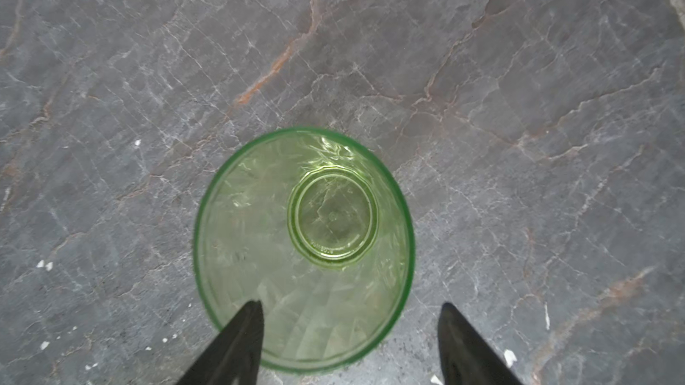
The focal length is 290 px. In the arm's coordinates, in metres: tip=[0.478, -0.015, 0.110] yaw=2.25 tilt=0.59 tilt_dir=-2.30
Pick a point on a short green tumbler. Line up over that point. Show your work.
Short green tumbler: at (303, 225)
Spot straight below the gripper: (361, 250)
Error right in the picture: about -0.040 m
Error up in the picture: about 0.014 m
Picture right, in the arm's axes = (cos(yaw), sin(yaw)) = (cos(2.25), sin(2.25)) = (-0.628, 0.778)
Picture up, in the arm's axes = (-sin(yaw), cos(yaw)) = (-0.778, -0.628)
Move = error right * picture right + error up * picture up = -0.040 * (-0.628, 0.778) + 0.014 * (-0.778, -0.628) = (0.014, -0.040) m
New position = tip + move = (0.478, -0.015) + (0.014, -0.040) = (0.492, -0.055) m
Distance to move = sqrt(0.014^2 + (-0.040)^2) = 0.042 m
Lined up before moving (within 0.02 m)? 0.042 >= 0.02, so no
